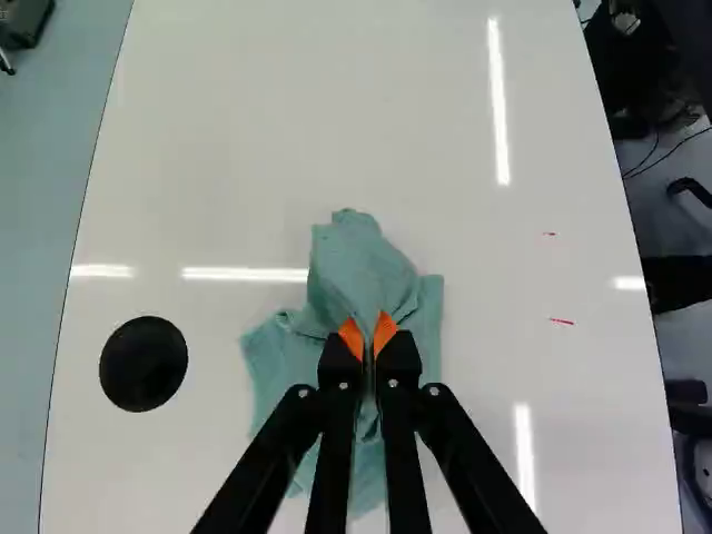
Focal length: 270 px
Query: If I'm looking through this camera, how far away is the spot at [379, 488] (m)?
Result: 0.194 m
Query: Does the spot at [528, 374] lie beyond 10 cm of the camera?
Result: yes
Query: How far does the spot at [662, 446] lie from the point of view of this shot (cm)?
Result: 23.5 cm
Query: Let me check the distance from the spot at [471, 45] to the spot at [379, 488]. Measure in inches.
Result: 18.7 in
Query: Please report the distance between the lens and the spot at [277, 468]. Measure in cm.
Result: 9.7 cm
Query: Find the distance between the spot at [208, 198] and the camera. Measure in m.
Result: 0.284 m
